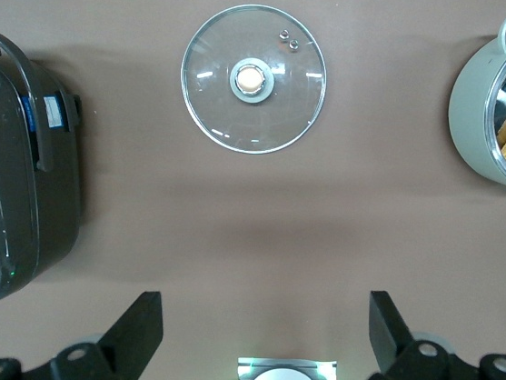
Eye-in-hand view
> What would you say the width of the lid @ (254, 73) is? A rough figure will do.
0.24 metres
> How far away from the viewer does the lid @ (254, 73) sit? A rough figure will do.
0.53 metres
